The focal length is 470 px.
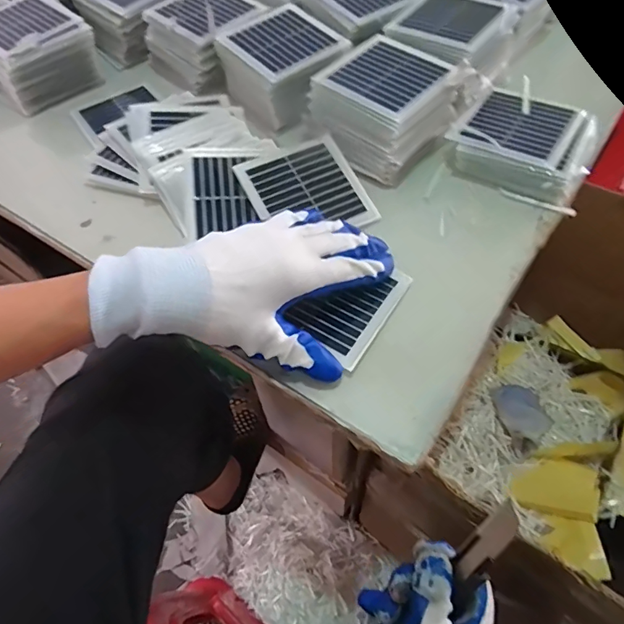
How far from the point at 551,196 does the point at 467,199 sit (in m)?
0.067

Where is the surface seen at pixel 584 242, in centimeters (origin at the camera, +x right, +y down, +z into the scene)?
(48.0, -12.3, 82.8)

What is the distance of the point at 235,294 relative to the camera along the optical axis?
0.933 feet

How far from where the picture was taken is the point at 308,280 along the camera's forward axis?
12.12 inches

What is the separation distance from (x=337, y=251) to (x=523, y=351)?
64.6 centimetres

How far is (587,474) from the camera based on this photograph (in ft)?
2.306

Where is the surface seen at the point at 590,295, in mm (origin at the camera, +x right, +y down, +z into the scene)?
(543, -32, 912)

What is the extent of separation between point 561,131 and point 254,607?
33.30 inches

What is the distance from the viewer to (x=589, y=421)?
2.647 ft

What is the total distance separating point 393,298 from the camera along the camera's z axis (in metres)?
0.354

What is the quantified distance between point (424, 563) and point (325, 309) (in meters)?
0.184

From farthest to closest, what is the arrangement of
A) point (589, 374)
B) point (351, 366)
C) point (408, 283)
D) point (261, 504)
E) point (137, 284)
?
1. point (261, 504)
2. point (589, 374)
3. point (408, 283)
4. point (351, 366)
5. point (137, 284)

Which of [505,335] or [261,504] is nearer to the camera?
[505,335]

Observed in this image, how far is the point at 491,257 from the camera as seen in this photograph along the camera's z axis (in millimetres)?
371

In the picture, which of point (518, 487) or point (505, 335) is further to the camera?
point (505, 335)

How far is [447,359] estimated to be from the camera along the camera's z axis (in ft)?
1.086

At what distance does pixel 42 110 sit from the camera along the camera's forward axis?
52.4 centimetres

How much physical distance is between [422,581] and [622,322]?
814 mm

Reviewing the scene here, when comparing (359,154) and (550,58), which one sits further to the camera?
(550,58)

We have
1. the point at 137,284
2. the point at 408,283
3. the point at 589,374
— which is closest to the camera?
the point at 137,284

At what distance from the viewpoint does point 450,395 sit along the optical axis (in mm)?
317

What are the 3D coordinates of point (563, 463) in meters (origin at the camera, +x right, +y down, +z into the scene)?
(0.395, 0.237, 0.735)

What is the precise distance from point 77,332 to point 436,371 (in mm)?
233
